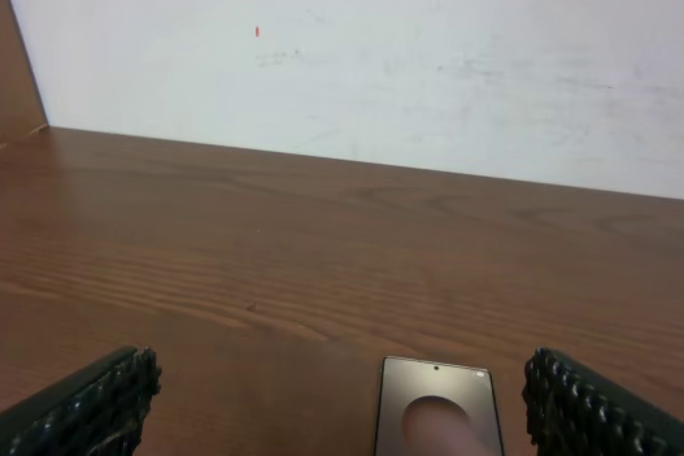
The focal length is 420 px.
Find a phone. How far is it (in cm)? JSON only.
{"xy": [438, 409], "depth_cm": 27.2}
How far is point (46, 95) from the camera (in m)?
0.63
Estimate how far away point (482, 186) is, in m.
0.57
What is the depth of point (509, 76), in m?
0.53
